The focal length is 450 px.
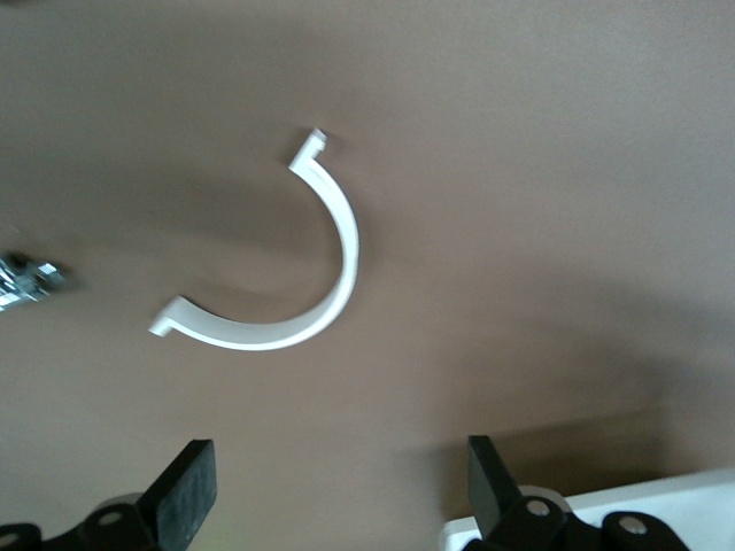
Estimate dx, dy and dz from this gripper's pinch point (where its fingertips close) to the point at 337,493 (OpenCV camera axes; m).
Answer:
(-0.025, 0.159, 0.296)

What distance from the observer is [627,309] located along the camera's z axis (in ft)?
1.140

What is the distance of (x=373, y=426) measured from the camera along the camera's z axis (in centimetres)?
41.1

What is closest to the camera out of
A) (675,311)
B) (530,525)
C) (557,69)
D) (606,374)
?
(530,525)

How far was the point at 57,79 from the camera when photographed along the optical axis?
266mm

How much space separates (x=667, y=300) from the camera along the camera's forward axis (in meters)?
0.343

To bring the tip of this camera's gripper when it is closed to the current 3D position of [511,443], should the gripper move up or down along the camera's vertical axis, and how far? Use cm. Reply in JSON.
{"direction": "down", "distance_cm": 9.4}

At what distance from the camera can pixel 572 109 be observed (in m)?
0.275

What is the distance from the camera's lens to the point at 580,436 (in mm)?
418

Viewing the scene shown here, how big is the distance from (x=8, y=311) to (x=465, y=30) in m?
0.391

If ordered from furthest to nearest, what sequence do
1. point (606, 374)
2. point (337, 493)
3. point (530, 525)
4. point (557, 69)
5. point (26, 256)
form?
point (337, 493) → point (606, 374) → point (26, 256) → point (557, 69) → point (530, 525)

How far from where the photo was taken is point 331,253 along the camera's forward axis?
1.062 feet

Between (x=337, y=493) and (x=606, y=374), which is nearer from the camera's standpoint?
(x=606, y=374)

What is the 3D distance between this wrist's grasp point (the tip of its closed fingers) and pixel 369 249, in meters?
0.179

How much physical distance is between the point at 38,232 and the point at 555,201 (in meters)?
0.364

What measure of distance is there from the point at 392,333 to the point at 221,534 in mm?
335

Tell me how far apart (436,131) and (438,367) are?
194 millimetres

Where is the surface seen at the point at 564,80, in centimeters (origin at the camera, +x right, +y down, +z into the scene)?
(11.7, -12.1, 26.7)

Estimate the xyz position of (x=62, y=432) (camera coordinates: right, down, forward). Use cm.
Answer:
(-29.0, 14.3, 41.5)

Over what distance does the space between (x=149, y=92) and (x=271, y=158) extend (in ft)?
0.267

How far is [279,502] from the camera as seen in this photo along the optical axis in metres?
0.468

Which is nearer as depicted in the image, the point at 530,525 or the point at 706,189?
the point at 530,525

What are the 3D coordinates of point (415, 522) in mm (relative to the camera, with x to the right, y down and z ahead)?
(48, 267, 486)

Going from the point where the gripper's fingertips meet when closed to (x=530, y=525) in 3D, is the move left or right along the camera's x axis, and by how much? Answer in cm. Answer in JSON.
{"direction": "right", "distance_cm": 4.6}

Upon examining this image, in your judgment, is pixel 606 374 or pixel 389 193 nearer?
pixel 389 193

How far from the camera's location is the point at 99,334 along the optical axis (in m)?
0.359
